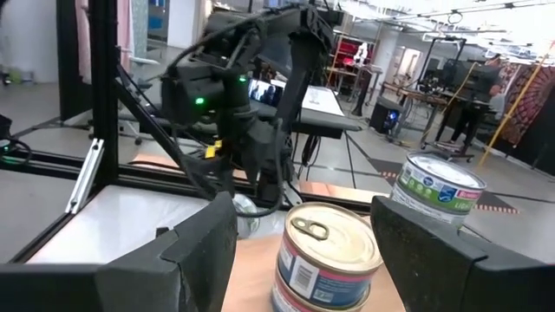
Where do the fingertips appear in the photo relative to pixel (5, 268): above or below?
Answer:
above
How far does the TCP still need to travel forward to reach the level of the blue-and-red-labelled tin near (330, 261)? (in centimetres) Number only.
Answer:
6.8
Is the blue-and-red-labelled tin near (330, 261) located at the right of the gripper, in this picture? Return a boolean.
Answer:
true
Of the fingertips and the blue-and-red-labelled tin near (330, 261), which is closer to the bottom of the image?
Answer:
the blue-and-red-labelled tin near (330, 261)
